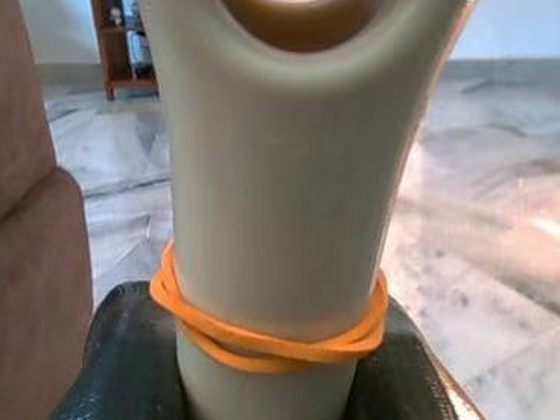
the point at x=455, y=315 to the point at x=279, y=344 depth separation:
1.30 metres
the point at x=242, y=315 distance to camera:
0.06 metres
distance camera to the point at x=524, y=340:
1.29 metres
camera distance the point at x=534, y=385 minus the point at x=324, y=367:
1.11 metres
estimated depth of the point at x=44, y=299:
0.84 metres
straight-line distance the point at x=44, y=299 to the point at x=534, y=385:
0.89 metres
